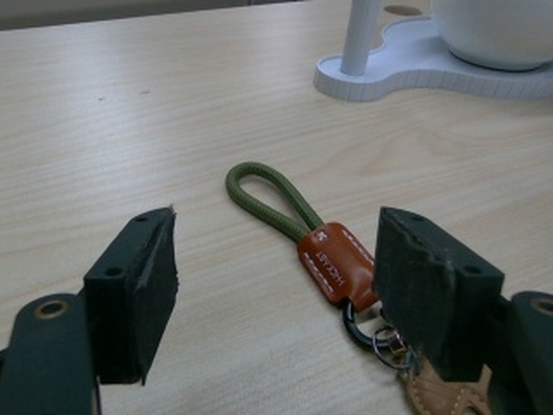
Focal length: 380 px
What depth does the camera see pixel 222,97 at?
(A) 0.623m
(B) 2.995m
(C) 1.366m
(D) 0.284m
D
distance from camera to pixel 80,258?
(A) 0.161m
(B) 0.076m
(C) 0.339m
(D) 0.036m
A
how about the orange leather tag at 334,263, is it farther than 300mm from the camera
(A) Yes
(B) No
B
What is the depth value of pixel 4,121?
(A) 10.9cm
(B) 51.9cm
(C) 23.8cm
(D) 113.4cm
C
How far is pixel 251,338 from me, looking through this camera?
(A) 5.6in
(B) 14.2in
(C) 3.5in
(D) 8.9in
A
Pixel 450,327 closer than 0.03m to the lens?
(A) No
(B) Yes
A
